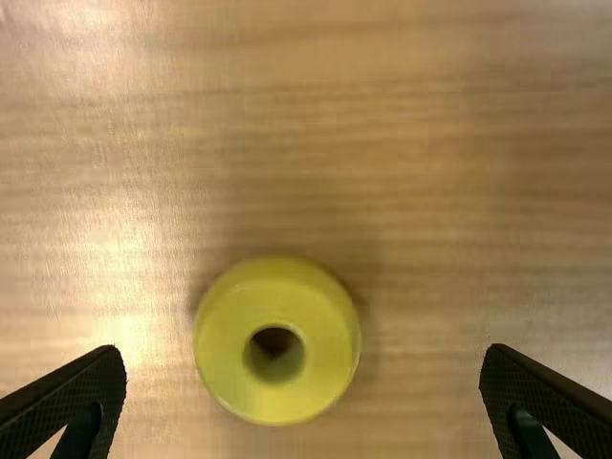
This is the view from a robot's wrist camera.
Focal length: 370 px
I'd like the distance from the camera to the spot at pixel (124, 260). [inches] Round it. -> roughly 5 inches
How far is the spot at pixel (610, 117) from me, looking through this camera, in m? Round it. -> roughly 0.11 meters
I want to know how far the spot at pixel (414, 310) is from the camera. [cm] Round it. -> roughly 12 centimeters
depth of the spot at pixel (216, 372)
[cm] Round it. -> roughly 10 centimeters
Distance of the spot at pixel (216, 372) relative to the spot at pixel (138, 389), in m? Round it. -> roughly 0.04 meters
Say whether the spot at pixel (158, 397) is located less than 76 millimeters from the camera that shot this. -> no
